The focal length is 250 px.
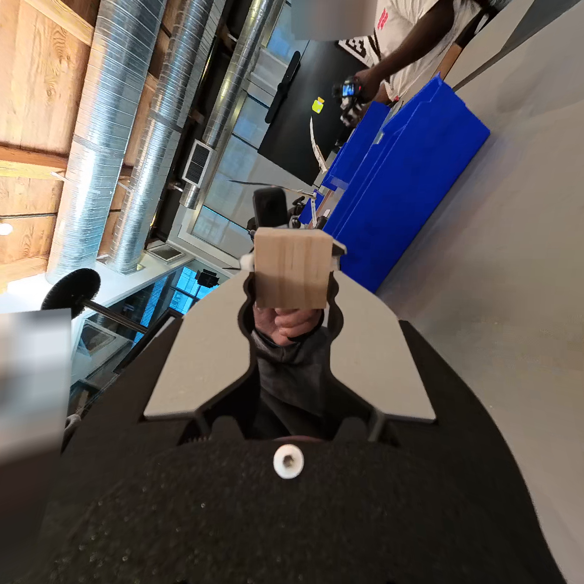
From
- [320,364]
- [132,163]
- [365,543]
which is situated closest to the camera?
[365,543]

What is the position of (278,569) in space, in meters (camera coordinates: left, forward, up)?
(0.002, 0.037, -0.042)

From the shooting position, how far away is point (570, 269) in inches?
6.17

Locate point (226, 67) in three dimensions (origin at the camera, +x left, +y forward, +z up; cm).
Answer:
(108.7, 406.4, 373.1)

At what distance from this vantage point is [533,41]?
0.338 m

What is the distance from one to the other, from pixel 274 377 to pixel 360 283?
0.205 m

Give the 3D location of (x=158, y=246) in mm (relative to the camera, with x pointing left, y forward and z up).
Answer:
(2674, 4923, 914)

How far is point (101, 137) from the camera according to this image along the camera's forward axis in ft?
7.583

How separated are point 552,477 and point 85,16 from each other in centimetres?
391.0

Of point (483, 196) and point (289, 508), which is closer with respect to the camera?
point (289, 508)

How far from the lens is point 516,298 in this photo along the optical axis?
0.589 feet

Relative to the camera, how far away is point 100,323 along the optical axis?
372.0 cm

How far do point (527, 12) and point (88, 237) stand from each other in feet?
12.079

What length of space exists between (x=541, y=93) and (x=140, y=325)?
1.924 m

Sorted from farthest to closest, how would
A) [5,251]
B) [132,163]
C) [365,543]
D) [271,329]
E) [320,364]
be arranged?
1. [132,163]
2. [5,251]
3. [320,364]
4. [271,329]
5. [365,543]

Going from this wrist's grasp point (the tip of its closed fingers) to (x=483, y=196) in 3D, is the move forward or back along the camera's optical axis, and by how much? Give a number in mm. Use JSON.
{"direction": "forward", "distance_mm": 127}

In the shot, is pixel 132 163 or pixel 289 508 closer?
pixel 289 508

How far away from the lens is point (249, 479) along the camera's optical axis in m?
0.047

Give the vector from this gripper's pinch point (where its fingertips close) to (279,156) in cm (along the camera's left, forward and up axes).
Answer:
(19.5, 357.2, 204.0)

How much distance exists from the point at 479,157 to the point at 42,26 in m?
3.492

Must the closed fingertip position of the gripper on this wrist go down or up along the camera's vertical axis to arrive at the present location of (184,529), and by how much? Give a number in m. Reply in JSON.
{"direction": "down", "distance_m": 0.049}

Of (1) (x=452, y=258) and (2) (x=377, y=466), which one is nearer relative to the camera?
(2) (x=377, y=466)

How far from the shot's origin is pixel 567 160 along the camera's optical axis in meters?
0.199

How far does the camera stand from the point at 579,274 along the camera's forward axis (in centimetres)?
15.1

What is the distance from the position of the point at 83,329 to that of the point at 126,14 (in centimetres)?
354.9

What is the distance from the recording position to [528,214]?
206 mm

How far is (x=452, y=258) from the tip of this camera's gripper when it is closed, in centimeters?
21.4
